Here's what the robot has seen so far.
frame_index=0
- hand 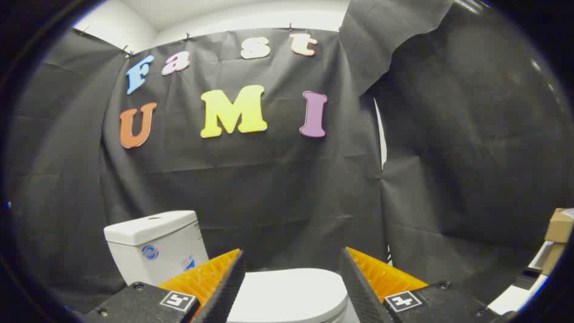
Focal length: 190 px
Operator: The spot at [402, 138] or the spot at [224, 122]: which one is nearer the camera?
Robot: the spot at [402, 138]
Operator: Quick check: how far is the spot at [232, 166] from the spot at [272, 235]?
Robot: 20.3 inches
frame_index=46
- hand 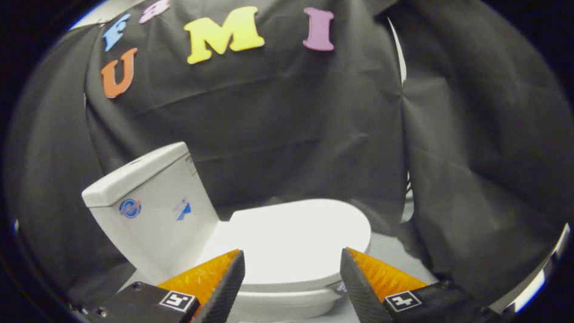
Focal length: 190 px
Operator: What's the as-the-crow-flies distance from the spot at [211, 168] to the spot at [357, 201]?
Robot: 34.8 inches
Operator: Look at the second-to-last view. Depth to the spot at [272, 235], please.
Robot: 42.5 inches
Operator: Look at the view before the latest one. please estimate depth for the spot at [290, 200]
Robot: 43.2 inches
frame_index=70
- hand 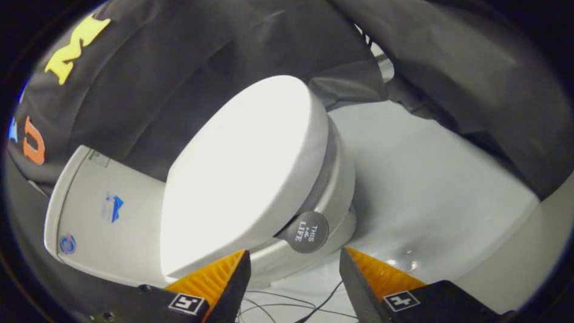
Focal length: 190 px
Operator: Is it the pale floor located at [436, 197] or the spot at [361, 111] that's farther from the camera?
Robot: the spot at [361, 111]
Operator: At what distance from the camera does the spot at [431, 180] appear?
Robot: 18.4 inches
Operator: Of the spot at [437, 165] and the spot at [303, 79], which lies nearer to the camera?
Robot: the spot at [437, 165]
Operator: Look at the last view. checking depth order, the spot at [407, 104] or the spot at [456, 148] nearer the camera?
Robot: the spot at [456, 148]
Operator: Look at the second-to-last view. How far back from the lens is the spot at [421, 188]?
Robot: 27.3 inches
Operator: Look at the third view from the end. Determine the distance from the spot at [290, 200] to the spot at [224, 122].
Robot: 24.9 inches
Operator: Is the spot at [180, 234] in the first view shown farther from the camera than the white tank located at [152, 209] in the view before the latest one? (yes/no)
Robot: yes
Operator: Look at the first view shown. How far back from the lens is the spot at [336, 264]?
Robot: 40.7 inches
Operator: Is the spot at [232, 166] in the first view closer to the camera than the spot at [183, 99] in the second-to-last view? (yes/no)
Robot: no
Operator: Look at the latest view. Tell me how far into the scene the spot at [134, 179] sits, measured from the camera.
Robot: 16.7 inches
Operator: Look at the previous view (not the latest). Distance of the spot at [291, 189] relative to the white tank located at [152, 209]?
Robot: 34.2 inches
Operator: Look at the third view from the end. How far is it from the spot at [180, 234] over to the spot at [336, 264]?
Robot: 38.2 inches
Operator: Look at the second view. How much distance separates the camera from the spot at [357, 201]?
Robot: 43.6 inches
